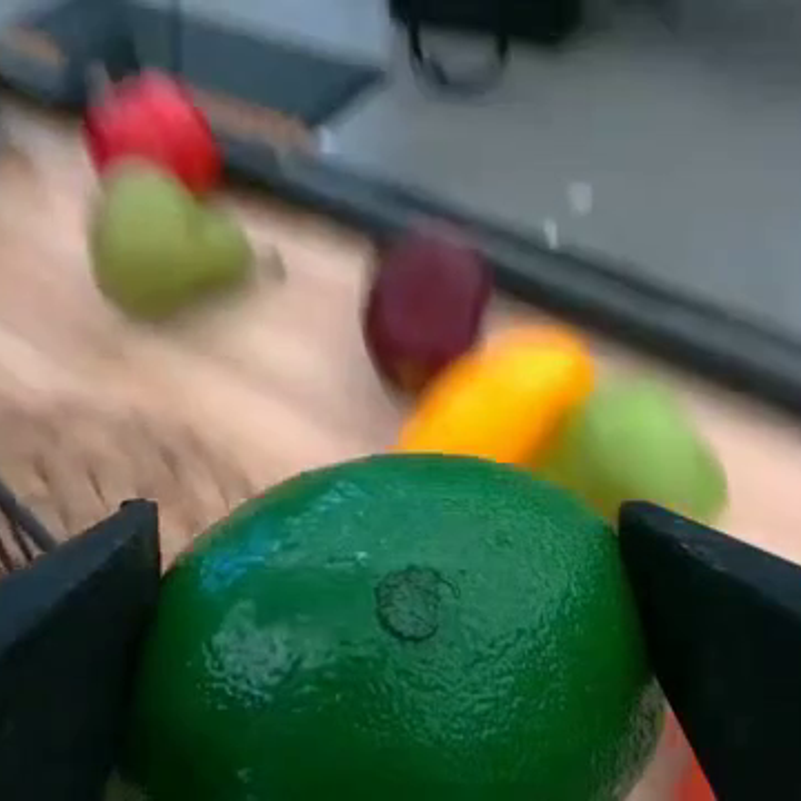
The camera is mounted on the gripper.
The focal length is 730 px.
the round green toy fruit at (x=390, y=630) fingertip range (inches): 1
